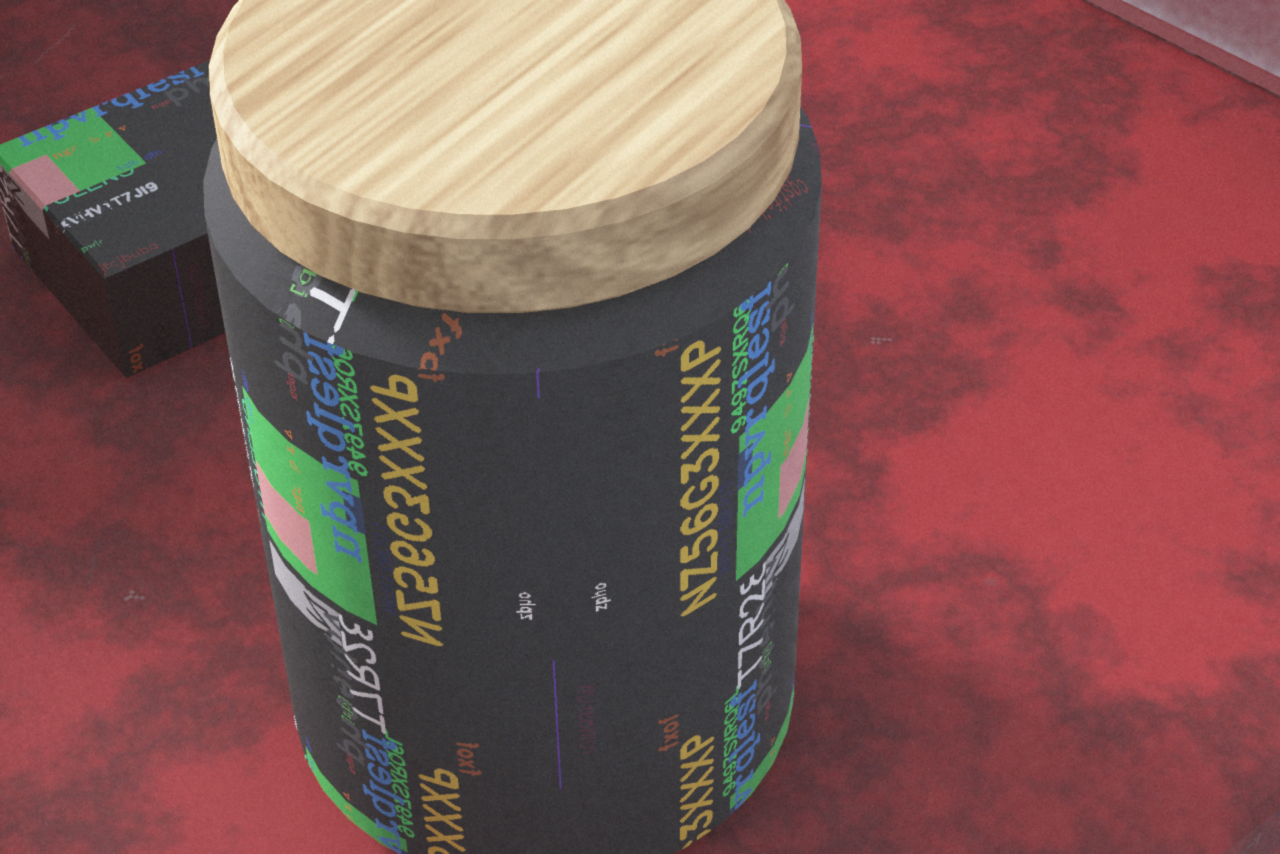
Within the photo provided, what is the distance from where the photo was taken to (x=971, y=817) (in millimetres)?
365

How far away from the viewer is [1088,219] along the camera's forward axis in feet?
1.546

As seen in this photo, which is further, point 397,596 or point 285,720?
point 285,720

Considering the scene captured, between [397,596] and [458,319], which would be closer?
[458,319]

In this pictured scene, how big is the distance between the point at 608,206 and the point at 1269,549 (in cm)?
18.3

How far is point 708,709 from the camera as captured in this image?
0.336m

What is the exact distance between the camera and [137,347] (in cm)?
43.7

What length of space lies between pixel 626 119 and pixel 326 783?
0.130 meters

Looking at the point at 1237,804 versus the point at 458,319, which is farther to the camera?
the point at 1237,804

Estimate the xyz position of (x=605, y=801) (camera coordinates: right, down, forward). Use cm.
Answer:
(-0.5, 5.4, 33.8)

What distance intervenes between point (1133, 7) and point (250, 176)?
288 millimetres

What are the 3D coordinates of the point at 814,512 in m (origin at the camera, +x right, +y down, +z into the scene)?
(0.031, 0.015, 0.413)

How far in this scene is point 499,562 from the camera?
0.301m

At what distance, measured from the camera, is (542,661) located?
0.314 meters

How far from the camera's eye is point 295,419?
0.978 ft

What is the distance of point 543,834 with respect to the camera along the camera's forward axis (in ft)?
1.120

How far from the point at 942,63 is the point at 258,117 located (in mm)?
258

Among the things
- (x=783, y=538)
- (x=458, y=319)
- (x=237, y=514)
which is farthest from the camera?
(x=237, y=514)

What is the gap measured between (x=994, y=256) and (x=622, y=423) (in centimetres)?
19.3

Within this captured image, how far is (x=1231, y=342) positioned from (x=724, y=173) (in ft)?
0.648

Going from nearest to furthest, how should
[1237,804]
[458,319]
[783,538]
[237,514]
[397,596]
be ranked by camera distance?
[458,319] < [397,596] < [783,538] < [1237,804] < [237,514]

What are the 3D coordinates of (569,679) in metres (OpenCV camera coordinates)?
(-0.010, 0.034, 0.318)

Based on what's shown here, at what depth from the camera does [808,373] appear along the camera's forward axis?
32.1 centimetres
